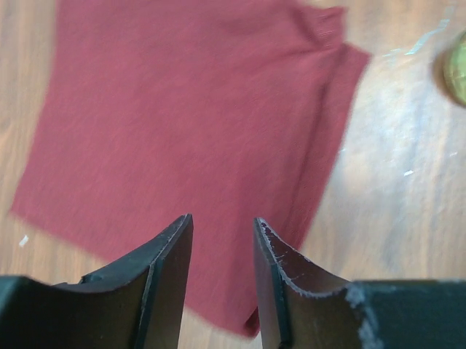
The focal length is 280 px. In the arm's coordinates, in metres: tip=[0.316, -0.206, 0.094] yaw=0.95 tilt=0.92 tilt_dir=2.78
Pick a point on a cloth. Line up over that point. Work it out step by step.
Cloth: pixel (202, 108)
Where the gripper would land: (257, 211)
Gap right in the picture ≈ -0.046 m
Gap up in the picture ≈ 0.083 m
Picture right, in the arm's axes = (cos(yaw), sin(yaw)) = (cos(0.95), sin(0.95)) = (0.582, 0.813)
Picture up, in the arm's axes = (-sin(yaw), cos(yaw)) = (-0.813, 0.582)
Move = gap right × picture right + gap up × picture up = -0.046 × (0.582, 0.813) + 0.083 × (-0.813, 0.582) = (-0.094, 0.011) m
Goal = tip + move = (0.316, -0.206) + (-0.094, 0.011) = (0.222, -0.195) m
Length of the move = √((-0.094)² + 0.011²) = 0.095 m
Lined up before moving (within 0.02 m)? 0.095 ≥ 0.02, so no
